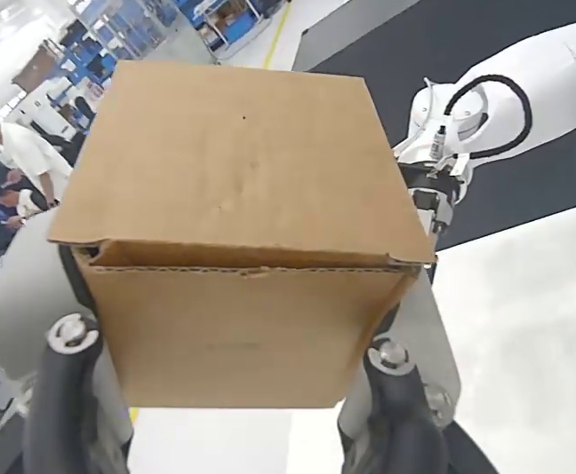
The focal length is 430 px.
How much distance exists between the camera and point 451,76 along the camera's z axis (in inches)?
43.80

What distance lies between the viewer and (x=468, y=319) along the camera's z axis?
0.673m

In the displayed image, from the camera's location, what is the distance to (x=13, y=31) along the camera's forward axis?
698.1 centimetres

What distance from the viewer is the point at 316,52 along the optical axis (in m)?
1.216

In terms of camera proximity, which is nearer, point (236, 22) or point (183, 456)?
point (183, 456)

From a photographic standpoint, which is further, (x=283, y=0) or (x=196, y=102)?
(x=283, y=0)

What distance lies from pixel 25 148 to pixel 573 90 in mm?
3016

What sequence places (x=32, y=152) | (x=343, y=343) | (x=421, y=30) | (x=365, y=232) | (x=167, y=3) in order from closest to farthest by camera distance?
(x=365, y=232) < (x=343, y=343) < (x=421, y=30) < (x=32, y=152) < (x=167, y=3)

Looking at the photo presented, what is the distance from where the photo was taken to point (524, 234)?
2.335 ft

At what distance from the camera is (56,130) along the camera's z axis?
424.9 cm

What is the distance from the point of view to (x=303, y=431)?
0.704 m

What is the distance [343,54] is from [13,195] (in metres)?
3.810

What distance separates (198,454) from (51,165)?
2186 mm

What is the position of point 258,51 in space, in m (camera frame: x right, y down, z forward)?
(-0.382, -2.398, 5.508)

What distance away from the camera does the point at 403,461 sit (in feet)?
0.253

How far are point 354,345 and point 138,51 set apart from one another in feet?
22.948

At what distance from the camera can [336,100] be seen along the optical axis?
0.439 ft

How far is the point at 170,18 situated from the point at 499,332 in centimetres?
674.4

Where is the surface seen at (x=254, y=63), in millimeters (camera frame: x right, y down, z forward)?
(-404, -2125, 5204)

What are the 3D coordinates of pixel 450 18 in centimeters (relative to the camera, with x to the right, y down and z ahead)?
(37.4, -50.6, 102.6)

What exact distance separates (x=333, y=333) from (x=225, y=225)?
4.6 cm

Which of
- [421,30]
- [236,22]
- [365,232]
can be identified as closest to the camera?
[365,232]

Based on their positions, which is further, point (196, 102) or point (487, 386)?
point (487, 386)
